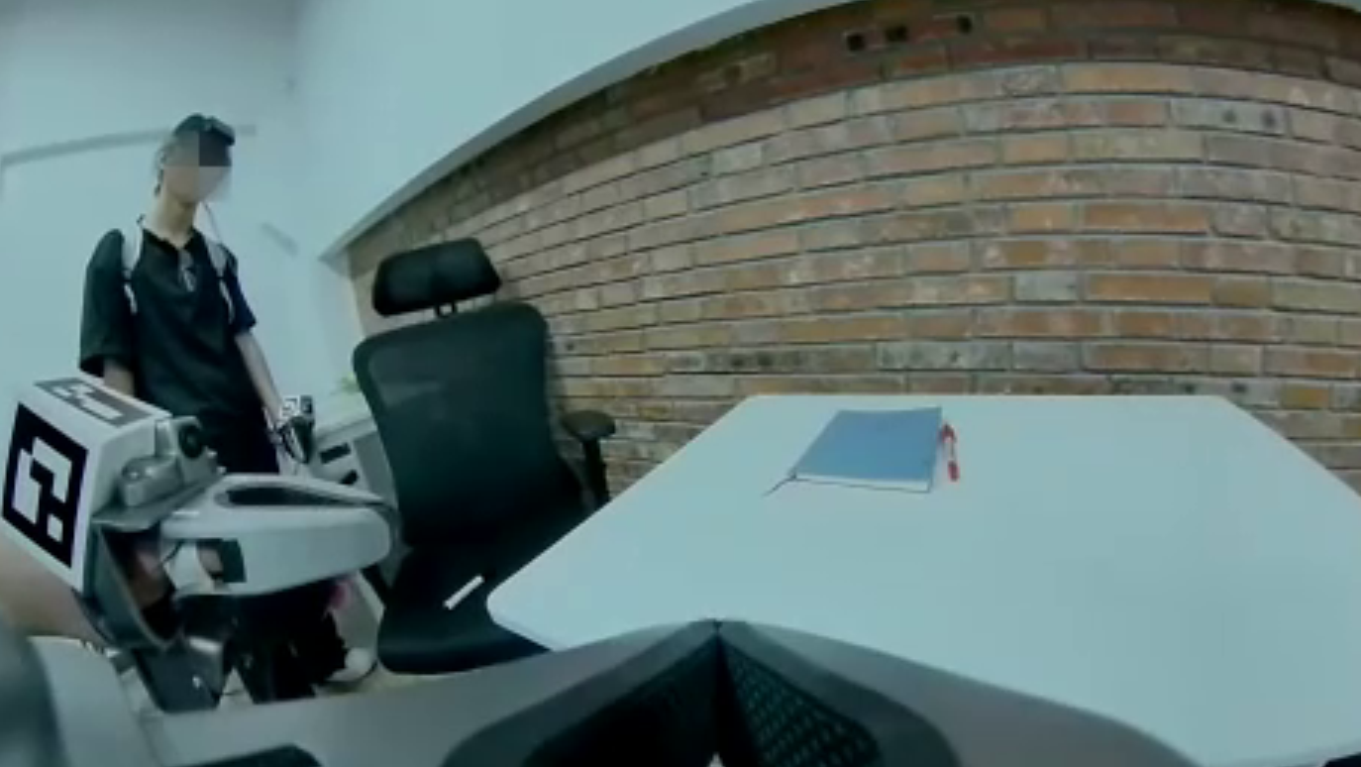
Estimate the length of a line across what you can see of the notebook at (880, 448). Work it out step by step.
Real span ≈ 15.5 cm
Edges: (806, 448), (937, 448)
Apparent span = 937 − 806 = 131 px
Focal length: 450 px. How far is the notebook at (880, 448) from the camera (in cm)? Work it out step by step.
Depth = focal length × real span / apparent span = 450 × 15.5 / 131 = 53.2 cm
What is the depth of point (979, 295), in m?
0.720
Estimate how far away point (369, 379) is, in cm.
100.2
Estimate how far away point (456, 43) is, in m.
0.913
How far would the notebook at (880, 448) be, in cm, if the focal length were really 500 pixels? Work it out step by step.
Depth = focal length × real span / apparent span = 500 × 15.5 / 131 = 59.2 cm
